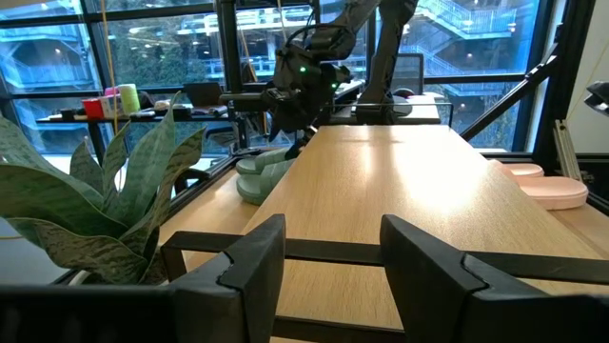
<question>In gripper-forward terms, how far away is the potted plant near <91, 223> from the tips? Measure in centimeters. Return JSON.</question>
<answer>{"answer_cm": 10.1}</answer>
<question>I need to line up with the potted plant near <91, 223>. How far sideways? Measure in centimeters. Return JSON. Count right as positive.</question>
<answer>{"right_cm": -16.9}</answer>
